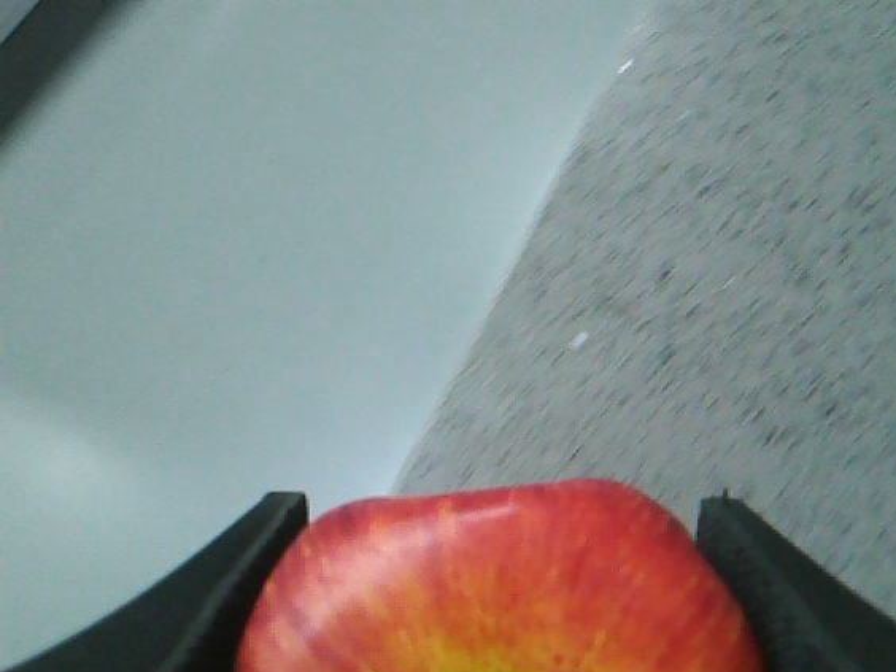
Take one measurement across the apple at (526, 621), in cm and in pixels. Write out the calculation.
Actual size ≈ 5.6 cm
Edge pixels: (250, 621), (745, 621)
Size in pixels = 745 - 250 = 495 px
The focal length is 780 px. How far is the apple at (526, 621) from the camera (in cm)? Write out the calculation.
Distance from the camera = focal length · actual size / size in pixels = 780 · 5.6 / 495 = 8.8 cm
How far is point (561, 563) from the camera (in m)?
0.087
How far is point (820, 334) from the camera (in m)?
0.268
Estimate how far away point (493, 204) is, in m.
0.298
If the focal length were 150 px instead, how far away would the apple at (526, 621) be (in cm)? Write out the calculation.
Distance from the camera = focal length · actual size / size in pixels = 150 · 5.6 / 495 = 1.7 cm
